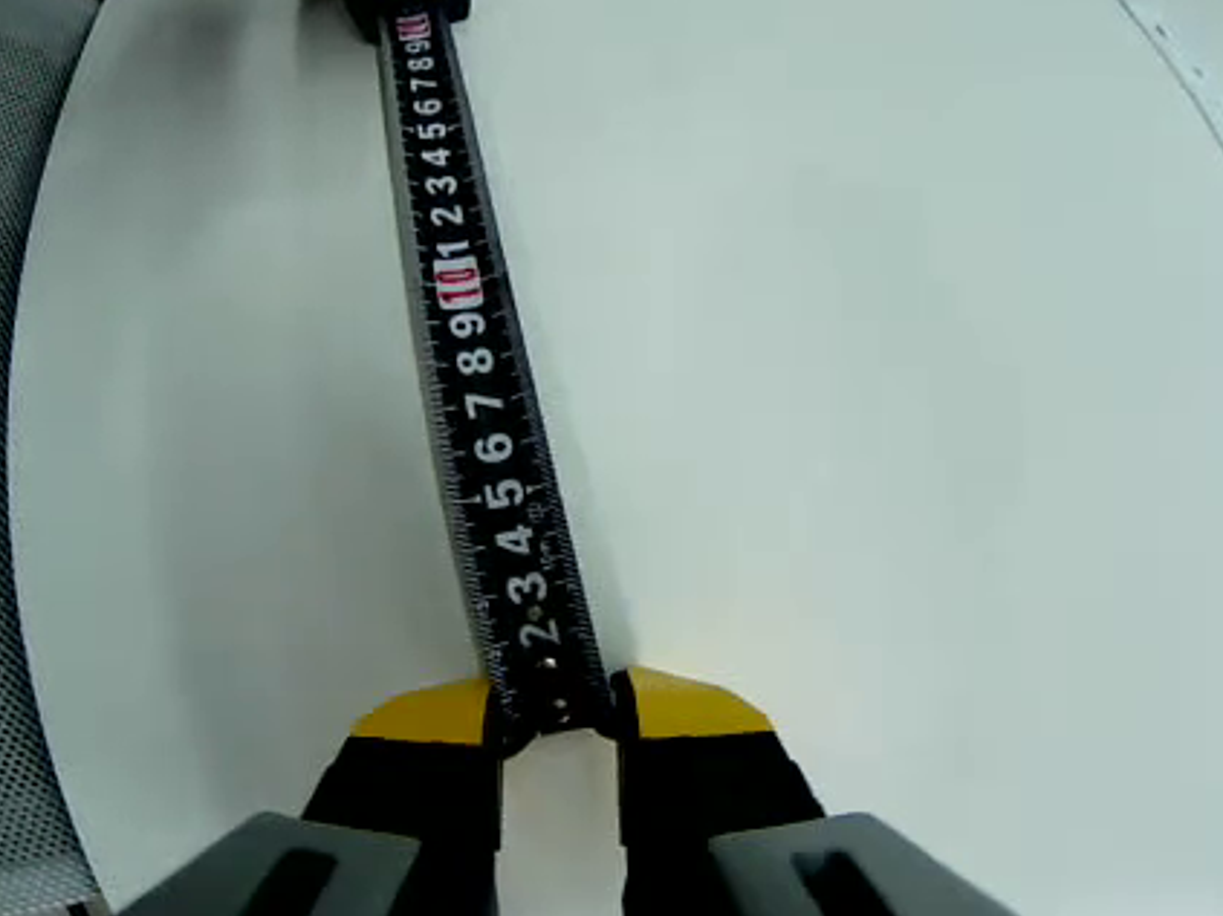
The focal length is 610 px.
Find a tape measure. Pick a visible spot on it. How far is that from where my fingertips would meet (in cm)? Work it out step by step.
Where the fingertips would meet: at (586, 667), depth ≈ 12.5 cm
Tape measure: at (510, 533), depth ≈ 11.9 cm
Ahead = object depth − fingertip depth = 11.9 − 12.5 = -0.6 cm
Right of the fingertips ≈ -1.6 cm
Down from the fingertips ≈ -3.3 cm
Distance = √(ahead² + right² + down²) = √((-0.6)² + (-1.6)² + (-3.3)²) = 3.7 cm
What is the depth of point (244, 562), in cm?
13.6
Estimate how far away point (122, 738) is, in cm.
12.3
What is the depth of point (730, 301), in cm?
14.8
